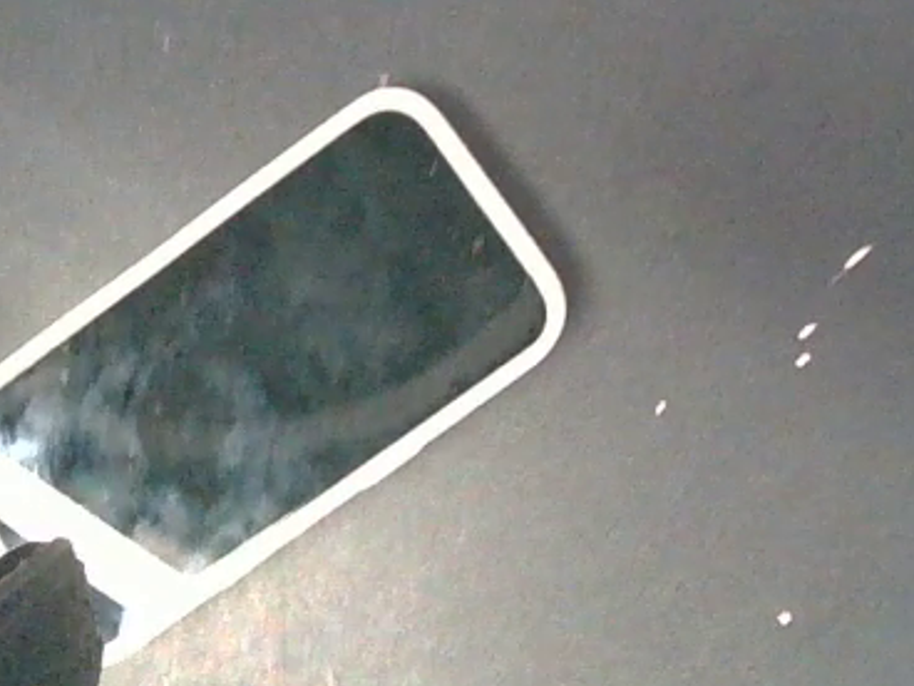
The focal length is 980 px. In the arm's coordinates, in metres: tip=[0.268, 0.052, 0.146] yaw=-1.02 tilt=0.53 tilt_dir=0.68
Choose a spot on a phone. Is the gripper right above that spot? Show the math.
Phone: pixel (361, 294)
Spot straight below the gripper: (555, 428)
Offset right in the image ≈ -0.047 m
Offset up in the image ≈ 0.032 m
Image right, in the arm's axes = (cos(yaw), sin(yaw)) = (cos(-1.02), sin(-1.02)) = (0.523, -0.852)
Image up, in the arm's axes = (-sin(yaw), cos(yaw)) = (0.852, 0.523)
Move = offset right × image right + offset up × image up = -0.047 × (0.523, -0.852) + 0.032 × (0.852, 0.523) = (0.003, 0.057) m
New position = tip + move = (0.268, 0.052) + (0.003, 0.057) = (0.271, 0.109) m
Distance to move = √(0.003² + 0.057²) = 0.057 m
Lined up (within 0.02 m)? 0.057 ≥ 0.02, so no
